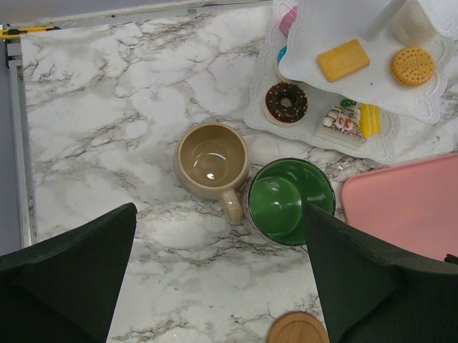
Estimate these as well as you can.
The remaining forward travel before the fingers are even with the orange cookie at (412, 64) is 23 centimeters.
Measured at the fingertips, my distance to the beige mug at (212, 157) is 27 centimeters.
To line the gripper up with the orange cookie at (412, 64), it needs to move 22 centimeters right.
The chocolate donut at (285, 99) sits 33 centimeters from the gripper's fingertips.
The lateral offset of the green-inside mug at (288, 184) from the gripper fingertips is 8 centimeters right.
Measured from the camera, the green-inside mug at (288, 184) is 38 centimeters away.
